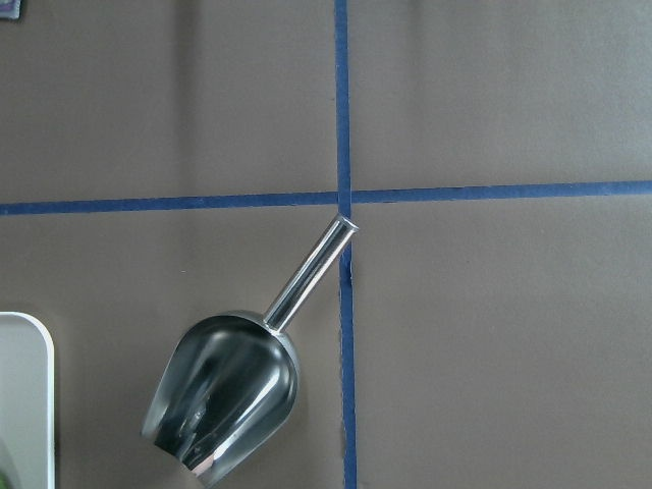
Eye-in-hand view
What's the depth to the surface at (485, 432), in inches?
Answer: roughly 14 in
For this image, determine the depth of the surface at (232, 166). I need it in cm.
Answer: roughly 39 cm
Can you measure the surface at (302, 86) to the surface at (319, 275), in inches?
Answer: roughly 6 in
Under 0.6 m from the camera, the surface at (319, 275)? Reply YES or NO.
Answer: YES
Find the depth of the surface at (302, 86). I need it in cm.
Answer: roughly 39 cm
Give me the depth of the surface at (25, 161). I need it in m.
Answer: roughly 0.40 m
